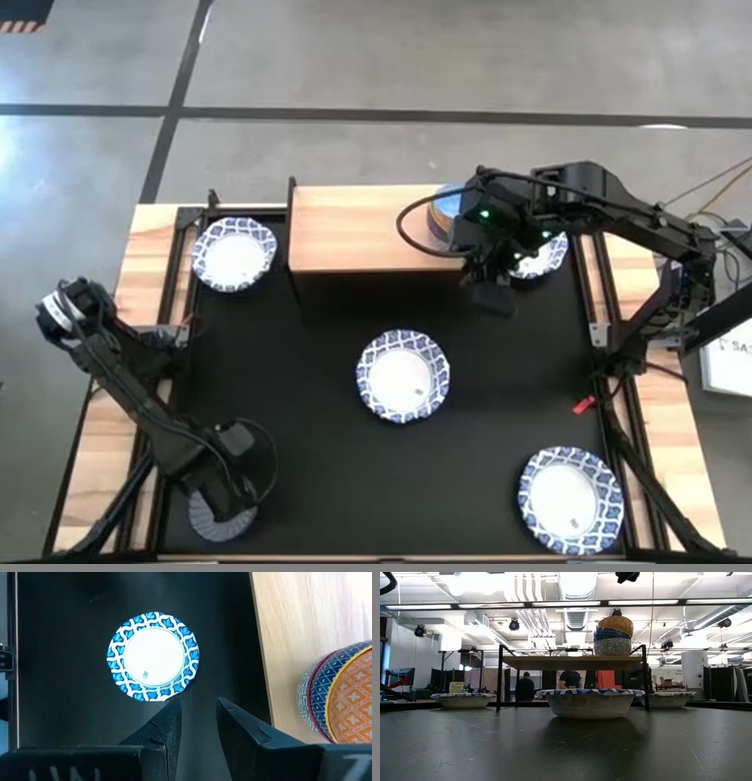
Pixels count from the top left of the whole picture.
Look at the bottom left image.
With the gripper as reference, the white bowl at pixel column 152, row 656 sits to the left.
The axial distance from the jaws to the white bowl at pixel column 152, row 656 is 0.314 m.
